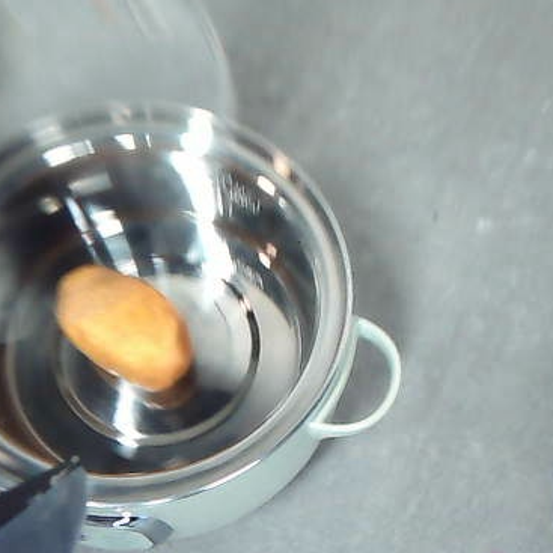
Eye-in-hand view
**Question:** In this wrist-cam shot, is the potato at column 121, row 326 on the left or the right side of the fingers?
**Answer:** left

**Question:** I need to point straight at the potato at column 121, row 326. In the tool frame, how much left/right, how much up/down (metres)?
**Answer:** left by 0.124 metres, down by 0.060 metres

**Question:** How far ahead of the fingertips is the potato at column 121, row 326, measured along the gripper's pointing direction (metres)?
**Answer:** 0.259 metres

